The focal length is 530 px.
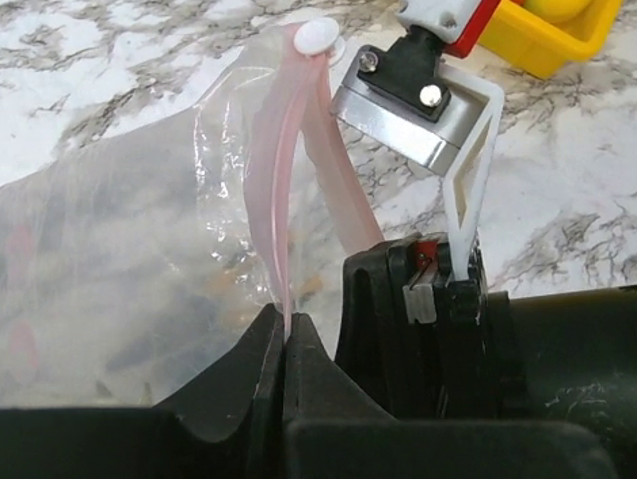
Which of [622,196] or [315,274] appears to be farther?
[622,196]

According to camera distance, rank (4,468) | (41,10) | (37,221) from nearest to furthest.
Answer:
(4,468) → (37,221) → (41,10)

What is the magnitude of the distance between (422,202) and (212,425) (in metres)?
0.387

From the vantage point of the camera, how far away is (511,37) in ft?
1.498

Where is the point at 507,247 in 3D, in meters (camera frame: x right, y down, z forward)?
(0.156, 0.007, 0.440)

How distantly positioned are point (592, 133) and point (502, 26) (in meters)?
0.130

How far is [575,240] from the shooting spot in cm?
45.2

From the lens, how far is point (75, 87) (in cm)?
42.2

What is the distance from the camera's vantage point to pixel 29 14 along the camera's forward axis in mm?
434

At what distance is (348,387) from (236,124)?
365 millimetres

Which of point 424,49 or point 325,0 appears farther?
point 325,0

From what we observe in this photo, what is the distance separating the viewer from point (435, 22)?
0.134m

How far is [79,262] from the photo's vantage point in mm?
379

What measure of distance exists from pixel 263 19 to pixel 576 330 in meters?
0.411

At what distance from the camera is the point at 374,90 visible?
0.148m

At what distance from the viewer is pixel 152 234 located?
393 millimetres

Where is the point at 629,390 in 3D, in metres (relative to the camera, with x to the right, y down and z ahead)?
(0.073, 0.035, 0.124)

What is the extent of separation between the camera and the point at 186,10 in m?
0.457

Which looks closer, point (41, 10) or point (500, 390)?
point (500, 390)

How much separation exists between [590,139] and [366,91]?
0.410 meters

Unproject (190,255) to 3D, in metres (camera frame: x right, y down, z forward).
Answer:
(-0.095, 0.012, 0.390)

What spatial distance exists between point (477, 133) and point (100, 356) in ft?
1.028

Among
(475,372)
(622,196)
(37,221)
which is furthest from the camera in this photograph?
(622,196)
